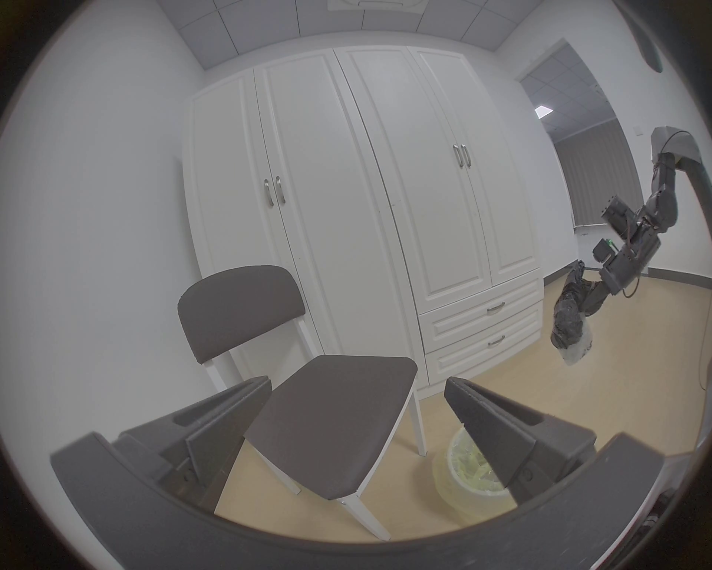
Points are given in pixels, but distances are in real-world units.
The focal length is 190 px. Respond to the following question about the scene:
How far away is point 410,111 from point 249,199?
76.3 centimetres

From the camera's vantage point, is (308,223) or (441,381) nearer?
(308,223)

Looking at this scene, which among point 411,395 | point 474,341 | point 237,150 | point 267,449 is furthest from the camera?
point 474,341

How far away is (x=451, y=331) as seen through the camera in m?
0.775

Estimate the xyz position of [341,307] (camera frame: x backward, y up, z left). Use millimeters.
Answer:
(-719, -80, 53)

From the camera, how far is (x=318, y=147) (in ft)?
2.056

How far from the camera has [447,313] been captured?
0.761 metres

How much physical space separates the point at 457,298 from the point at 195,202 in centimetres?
116.5

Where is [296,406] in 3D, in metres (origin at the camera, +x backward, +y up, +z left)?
(-0.406, -0.290, 0.143)

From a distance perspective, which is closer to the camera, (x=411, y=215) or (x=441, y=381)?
(x=411, y=215)

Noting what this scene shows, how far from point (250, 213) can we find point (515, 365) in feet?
4.638

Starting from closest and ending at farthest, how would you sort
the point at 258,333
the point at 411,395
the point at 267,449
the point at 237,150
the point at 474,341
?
the point at 267,449, the point at 411,395, the point at 258,333, the point at 237,150, the point at 474,341

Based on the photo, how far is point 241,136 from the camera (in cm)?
58.6

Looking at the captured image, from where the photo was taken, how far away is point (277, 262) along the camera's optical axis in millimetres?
673

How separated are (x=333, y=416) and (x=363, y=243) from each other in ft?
1.805

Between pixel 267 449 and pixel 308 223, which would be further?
pixel 308 223

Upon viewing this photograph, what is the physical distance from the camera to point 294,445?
288 mm

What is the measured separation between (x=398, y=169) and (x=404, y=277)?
423 mm

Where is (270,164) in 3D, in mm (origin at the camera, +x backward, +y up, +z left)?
(-618, 461, 323)

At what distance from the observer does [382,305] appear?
732 mm

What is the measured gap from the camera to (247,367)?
713mm

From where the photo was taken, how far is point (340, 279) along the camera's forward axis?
70.4cm

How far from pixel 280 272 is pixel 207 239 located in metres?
0.354
